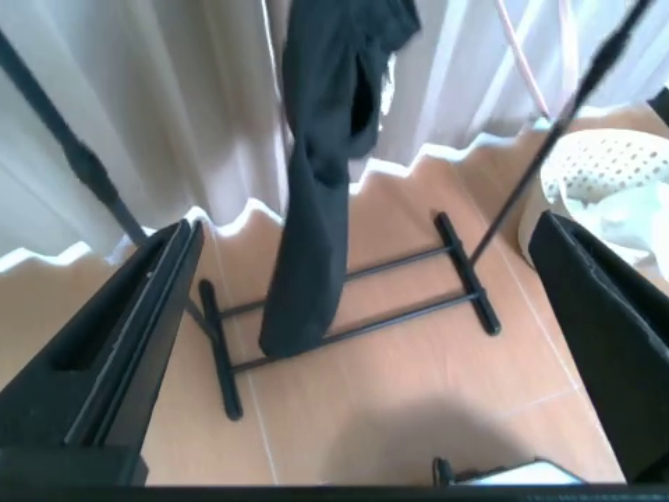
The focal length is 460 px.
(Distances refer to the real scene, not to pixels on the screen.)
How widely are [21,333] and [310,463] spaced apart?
3.020 ft

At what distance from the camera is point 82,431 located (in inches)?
5.02

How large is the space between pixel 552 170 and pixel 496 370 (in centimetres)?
61.6

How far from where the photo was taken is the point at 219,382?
1224 mm

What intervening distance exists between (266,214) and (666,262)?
1105mm

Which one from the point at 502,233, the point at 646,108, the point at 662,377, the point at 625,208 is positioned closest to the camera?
the point at 662,377

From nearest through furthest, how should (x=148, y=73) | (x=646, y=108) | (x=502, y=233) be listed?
(x=148, y=73)
(x=502, y=233)
(x=646, y=108)

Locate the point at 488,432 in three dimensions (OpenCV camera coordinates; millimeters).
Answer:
(408, 483, 1199)

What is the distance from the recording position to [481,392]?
124.7cm

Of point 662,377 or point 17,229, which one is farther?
point 17,229

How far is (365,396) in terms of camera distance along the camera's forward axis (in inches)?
48.74

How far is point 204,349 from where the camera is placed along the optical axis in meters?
1.297

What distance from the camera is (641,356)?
156 mm

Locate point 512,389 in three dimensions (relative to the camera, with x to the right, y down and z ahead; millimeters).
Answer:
(491, 383, 1251)

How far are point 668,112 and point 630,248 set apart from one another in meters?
0.904

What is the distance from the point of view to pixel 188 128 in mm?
1057

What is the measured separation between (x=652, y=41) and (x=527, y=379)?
3.714 ft

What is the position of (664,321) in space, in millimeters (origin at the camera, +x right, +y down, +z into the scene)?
(121, 26, 165)

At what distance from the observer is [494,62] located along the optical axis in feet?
4.178

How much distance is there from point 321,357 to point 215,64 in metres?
0.798

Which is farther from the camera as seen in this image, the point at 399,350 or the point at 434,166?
the point at 434,166

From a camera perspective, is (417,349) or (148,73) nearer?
(148,73)

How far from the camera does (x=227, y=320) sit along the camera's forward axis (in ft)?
4.377
